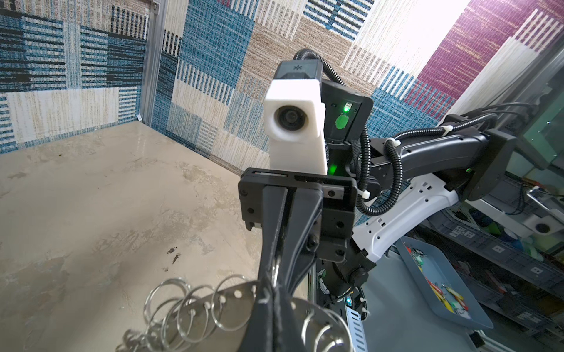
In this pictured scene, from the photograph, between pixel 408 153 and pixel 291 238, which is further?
pixel 408 153

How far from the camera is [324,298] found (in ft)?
1.489

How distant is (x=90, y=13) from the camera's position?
0.476m

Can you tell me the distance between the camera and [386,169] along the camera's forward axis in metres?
0.261

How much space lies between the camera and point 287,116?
0.430 ft

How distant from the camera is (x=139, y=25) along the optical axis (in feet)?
1.985

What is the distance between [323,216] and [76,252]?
0.413 meters

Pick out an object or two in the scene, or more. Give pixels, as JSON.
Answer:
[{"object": "keyring", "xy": [213, 315]}]

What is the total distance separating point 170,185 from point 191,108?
31.7 centimetres

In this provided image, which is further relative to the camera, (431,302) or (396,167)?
(431,302)

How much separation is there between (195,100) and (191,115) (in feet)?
0.187

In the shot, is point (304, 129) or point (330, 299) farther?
point (330, 299)

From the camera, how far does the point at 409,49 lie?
53.3 centimetres

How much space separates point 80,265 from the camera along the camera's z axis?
320 mm

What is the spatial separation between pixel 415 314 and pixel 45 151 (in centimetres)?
101.9

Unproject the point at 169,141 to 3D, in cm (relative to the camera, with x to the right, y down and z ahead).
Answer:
(-36.0, -9.5, 70.5)

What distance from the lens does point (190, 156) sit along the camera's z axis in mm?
689

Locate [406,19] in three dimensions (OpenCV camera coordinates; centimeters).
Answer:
(35.3, -36.5, 51.0)
